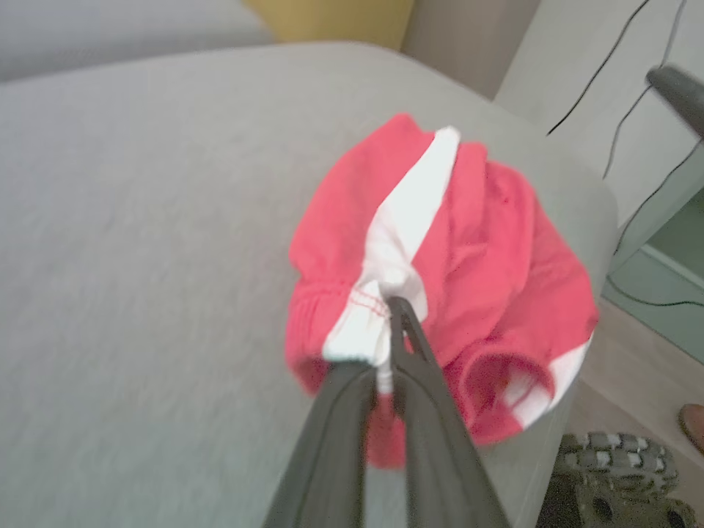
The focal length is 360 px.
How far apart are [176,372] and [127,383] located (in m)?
0.018

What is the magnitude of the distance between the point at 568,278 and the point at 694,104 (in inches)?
4.52

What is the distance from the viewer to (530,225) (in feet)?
0.749

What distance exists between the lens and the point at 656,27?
0.731m

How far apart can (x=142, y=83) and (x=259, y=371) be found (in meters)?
0.289

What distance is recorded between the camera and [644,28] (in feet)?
2.463

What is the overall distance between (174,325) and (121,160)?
0.133 meters

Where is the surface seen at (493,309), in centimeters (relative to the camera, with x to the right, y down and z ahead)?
(7.4, 2.4, 18.1)

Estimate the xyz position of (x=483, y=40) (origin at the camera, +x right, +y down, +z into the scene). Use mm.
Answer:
(285, -484, 765)

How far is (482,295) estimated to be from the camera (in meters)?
0.188

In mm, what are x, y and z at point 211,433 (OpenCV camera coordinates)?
(-58, 71, 150)

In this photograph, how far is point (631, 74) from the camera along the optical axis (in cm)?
80.7

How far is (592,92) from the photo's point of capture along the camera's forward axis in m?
0.873

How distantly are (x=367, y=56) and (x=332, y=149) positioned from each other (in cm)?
31.2

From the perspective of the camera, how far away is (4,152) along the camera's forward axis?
0.746ft

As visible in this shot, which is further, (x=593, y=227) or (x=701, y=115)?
(x=593, y=227)

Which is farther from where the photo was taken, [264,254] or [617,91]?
[617,91]

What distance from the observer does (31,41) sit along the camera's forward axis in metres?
0.422

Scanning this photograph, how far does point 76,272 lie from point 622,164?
115.1cm

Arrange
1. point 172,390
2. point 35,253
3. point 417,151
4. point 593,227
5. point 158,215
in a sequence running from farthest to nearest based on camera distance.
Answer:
point 593,227, point 417,151, point 158,215, point 35,253, point 172,390

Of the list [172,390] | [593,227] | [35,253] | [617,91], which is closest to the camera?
[172,390]

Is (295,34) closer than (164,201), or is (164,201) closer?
(164,201)

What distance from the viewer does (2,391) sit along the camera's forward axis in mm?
140
